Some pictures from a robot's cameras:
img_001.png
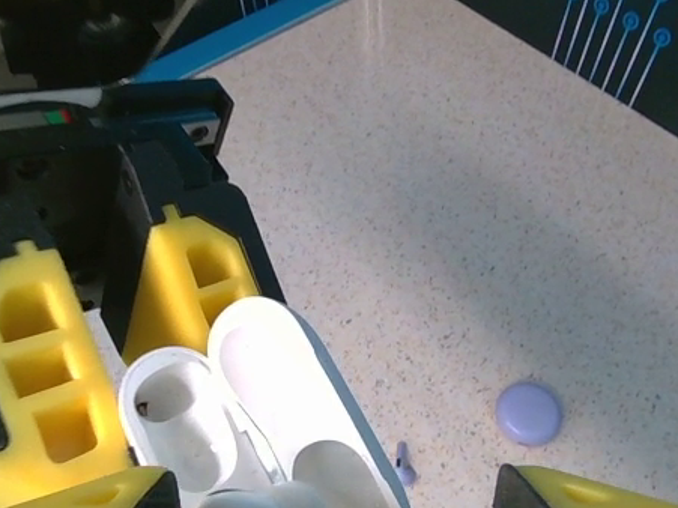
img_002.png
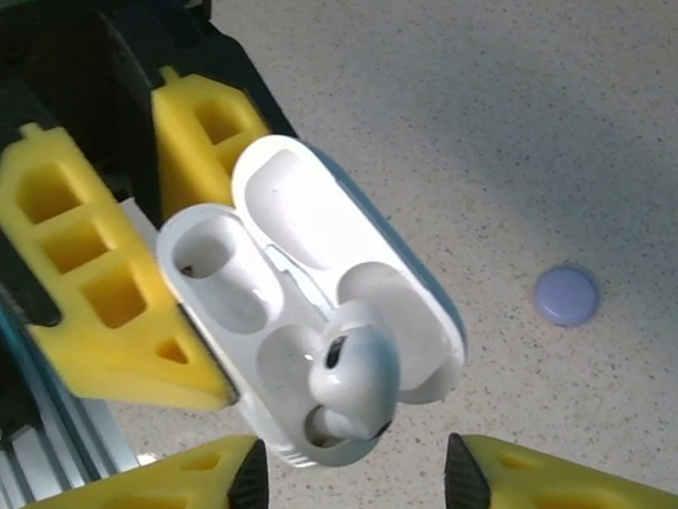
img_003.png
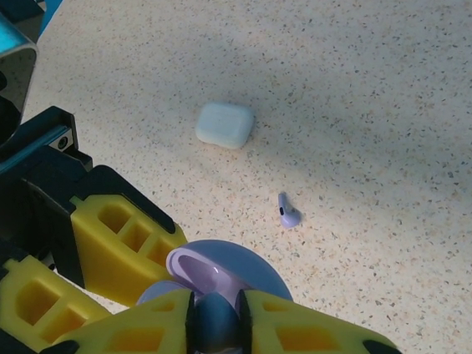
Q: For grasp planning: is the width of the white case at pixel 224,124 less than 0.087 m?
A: yes
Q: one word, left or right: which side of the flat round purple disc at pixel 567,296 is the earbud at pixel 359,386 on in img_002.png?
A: left
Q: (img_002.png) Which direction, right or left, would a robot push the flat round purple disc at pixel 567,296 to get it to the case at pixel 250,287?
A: left
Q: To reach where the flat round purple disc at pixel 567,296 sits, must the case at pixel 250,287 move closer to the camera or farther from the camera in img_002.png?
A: farther
